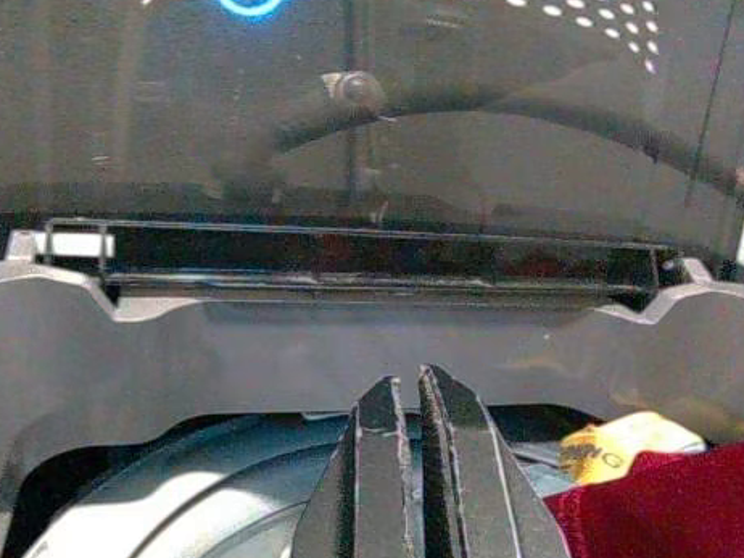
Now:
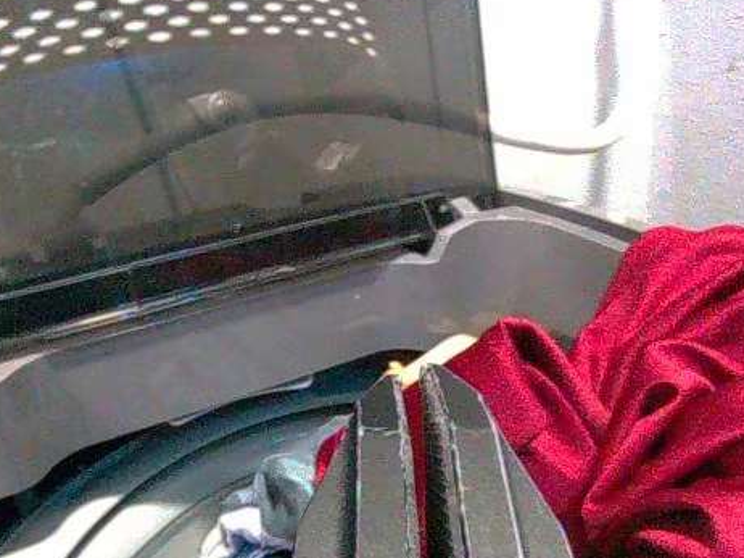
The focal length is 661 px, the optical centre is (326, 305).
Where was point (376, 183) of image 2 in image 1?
[599, 216]
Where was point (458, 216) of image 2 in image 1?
[687, 279]
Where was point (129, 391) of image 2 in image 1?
[275, 367]
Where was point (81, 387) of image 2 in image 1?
[227, 348]
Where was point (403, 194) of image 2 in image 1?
[628, 237]
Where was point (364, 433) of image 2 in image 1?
on the gripper
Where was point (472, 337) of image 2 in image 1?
[663, 420]
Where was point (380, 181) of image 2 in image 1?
[605, 216]
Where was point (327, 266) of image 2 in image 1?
[524, 294]
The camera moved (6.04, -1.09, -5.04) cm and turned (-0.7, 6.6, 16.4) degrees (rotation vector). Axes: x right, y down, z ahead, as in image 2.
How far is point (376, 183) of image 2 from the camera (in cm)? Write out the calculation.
Match in image 1: (599, 216)
Lens distortion: small
Without the rotation = (599, 216) rotated by (0.7, -6.6, -16.4) degrees = (480, 151)
Parallax in x = 480 - 376 = 104 px
Pixels from centre = 480 - 326 = 154 px
Depth = (focal length * move right - pixels from centre * move ahead) / parallax = (661 * 6.04 - 154 * (-5.04)) / 104 = (3992.44 - (-776.16)) / 104 = 4768.6 / 104 = 45.9 cm
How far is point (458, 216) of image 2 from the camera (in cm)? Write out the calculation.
Match in image 1: (687, 279)
Lens distortion: small
Without the rotation = (687, 279) rotated by (0.7, -6.6, -16.4) degrees = (573, 187)
Parallax in x = 573 - 458 = 115 px
Pixels from centre = 573 - 326 = 247 px
Depth = (focal length * move right - pixels from centre * move ahead) / parallax = (661 * 6.04 - 247 * (-5.04)) / 115 = (3992.44 - (-1244.88)) / 115 = 5237.32 / 115 = 45.5 cm
